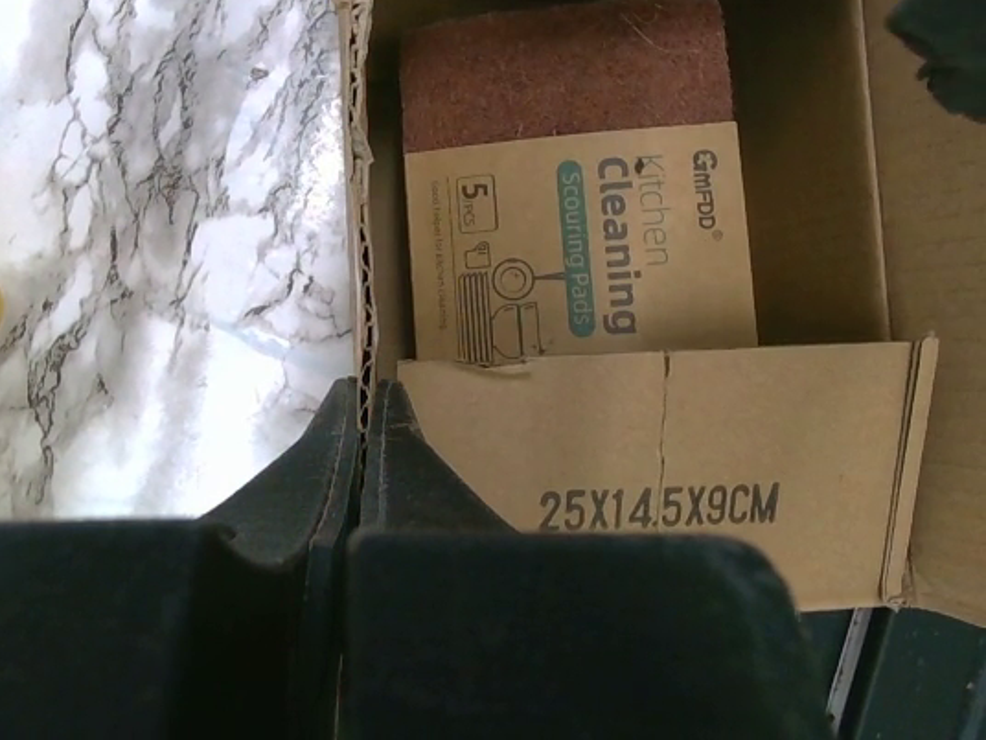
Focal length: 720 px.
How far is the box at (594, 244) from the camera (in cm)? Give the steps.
Real size ~ 9.2 cm
Edges: (411, 258), (745, 234)
Size in pixels = sqrt((745 - 411)**2 + (258 - 234)**2) = 335 px
Depth = focal length * real size / size in pixels = 720 * 9.2 / 335 = 19.8 cm
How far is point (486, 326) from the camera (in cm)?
20.2
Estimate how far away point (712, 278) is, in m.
0.196
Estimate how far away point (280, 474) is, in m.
0.095
